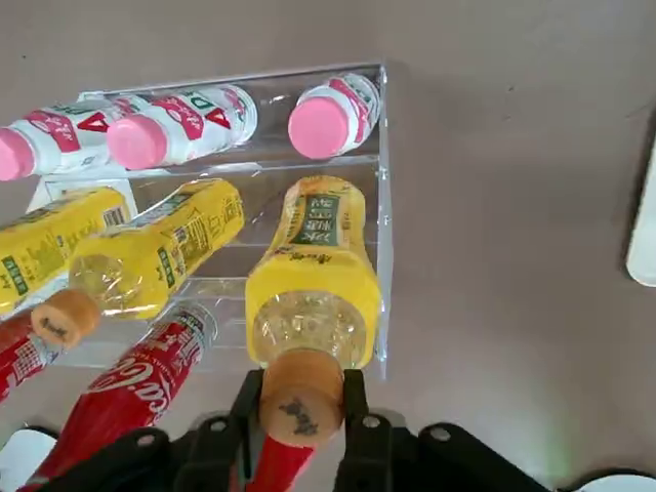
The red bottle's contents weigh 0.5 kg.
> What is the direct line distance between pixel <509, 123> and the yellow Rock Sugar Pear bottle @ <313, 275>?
35.2 centimeters
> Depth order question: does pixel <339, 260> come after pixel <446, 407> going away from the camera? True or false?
false
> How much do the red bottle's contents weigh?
0.5 kg
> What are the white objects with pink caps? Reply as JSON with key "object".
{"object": "bottles"}
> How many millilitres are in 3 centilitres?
30 millilitres
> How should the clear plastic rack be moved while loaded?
Keep it level and steady
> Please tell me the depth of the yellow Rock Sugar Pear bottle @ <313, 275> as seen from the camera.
17.0 centimeters
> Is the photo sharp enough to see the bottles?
Yes, the image is slightly soft but the bottles are easy to see.
